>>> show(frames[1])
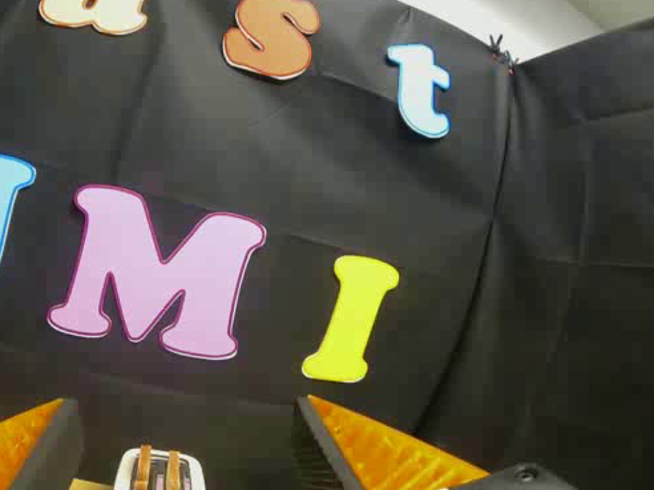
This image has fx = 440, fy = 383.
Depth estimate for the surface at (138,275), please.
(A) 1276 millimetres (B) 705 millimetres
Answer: B
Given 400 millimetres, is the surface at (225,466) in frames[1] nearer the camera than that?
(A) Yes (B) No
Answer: B
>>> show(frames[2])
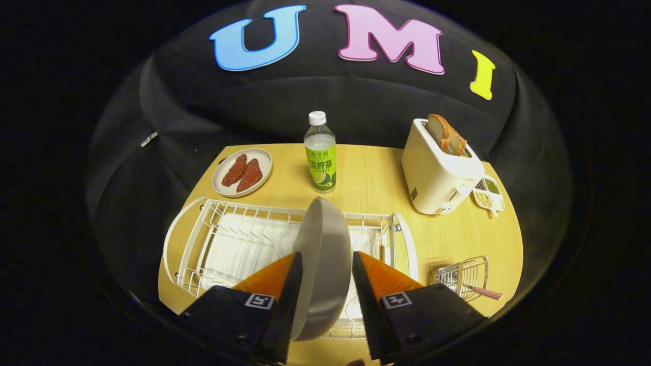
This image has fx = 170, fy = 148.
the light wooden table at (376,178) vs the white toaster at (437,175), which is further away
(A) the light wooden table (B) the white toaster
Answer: A
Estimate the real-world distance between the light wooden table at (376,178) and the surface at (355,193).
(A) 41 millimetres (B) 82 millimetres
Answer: B
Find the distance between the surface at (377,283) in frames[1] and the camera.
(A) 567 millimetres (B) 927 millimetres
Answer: B
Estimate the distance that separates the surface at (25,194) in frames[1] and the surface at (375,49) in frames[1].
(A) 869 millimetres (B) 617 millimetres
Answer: A
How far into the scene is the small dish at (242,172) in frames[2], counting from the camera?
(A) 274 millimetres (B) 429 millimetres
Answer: B
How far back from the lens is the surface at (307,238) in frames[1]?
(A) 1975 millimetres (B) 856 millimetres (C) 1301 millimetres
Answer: B
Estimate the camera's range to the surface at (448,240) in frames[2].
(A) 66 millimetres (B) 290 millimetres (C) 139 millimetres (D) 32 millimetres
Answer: B
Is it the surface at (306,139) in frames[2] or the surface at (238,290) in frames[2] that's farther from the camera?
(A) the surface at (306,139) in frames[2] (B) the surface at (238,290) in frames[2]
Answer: A
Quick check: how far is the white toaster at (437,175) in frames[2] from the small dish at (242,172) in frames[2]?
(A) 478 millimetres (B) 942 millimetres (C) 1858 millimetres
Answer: A
